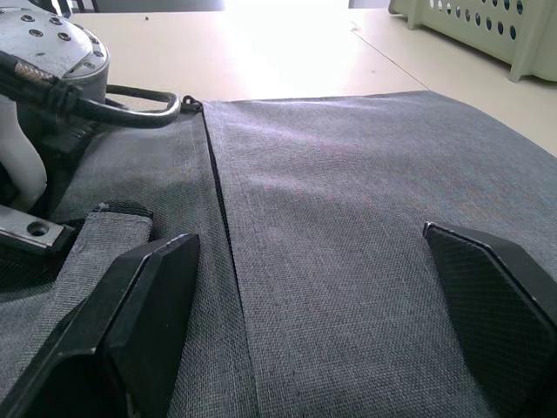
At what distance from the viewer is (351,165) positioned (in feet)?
0.468

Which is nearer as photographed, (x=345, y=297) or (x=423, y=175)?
(x=345, y=297)

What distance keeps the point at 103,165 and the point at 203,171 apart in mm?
43

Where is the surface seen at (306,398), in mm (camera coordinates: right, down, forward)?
(6, 38, 69)

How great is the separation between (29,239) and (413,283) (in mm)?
111

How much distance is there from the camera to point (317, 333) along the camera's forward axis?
0.263 feet

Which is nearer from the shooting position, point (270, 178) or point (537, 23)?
point (270, 178)

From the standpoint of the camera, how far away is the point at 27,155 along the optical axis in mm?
122

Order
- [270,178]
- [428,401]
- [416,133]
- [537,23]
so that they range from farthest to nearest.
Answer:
1. [537,23]
2. [416,133]
3. [270,178]
4. [428,401]

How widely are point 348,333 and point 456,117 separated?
0.168 metres

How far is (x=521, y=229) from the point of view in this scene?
11.6 centimetres

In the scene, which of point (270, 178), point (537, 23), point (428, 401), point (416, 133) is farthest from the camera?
point (537, 23)

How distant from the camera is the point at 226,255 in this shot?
102 mm

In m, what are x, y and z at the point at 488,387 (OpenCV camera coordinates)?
(0.043, 0.036, 0.069)

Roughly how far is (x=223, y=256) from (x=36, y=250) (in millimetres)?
55

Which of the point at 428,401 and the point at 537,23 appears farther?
the point at 537,23

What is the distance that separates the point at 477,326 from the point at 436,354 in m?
0.012

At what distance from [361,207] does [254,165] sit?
0.154 feet

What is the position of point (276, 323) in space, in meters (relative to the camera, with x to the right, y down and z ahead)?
(0.000, 0.027, 0.082)

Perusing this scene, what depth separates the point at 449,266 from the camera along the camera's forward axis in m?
0.087

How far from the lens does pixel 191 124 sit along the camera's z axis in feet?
0.583

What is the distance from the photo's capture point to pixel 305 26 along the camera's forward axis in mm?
449

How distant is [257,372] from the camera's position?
0.073 metres
